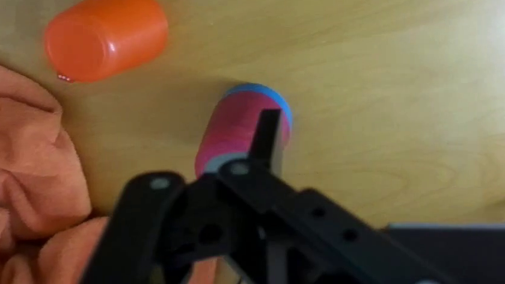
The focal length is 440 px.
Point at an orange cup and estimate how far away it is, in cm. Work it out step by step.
Location: (106, 35)
Edges: (51, 62), (160, 7)
Span in the image = sqrt((160 - 51)**2 + (62 - 7)**2) = 122 px
True span ~ 10.1 cm
Distance = focal length * true span / span in the image = 440 * 10.1 / 122 = 36.4 cm
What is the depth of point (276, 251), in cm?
9.6
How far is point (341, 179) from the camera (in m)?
0.46
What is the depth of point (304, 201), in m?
0.09
